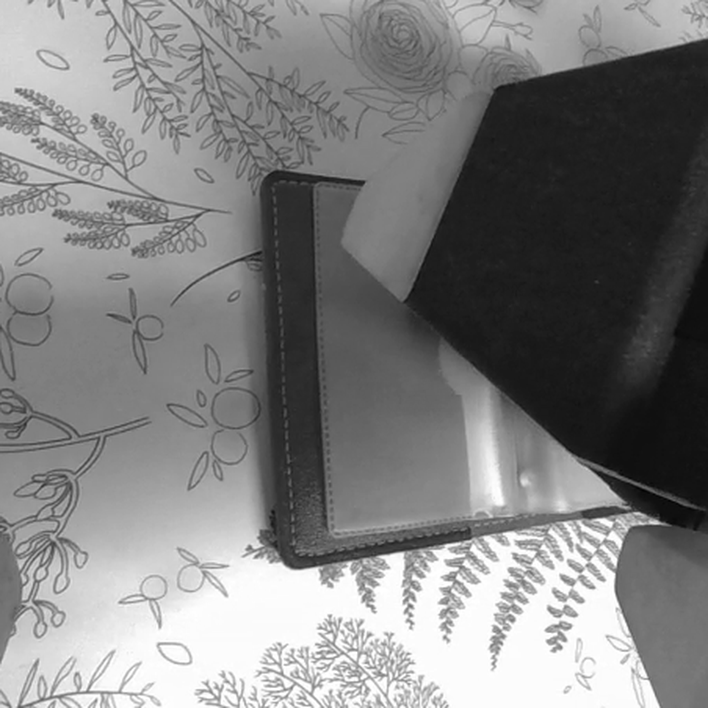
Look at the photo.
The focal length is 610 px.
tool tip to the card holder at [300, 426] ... 7cm
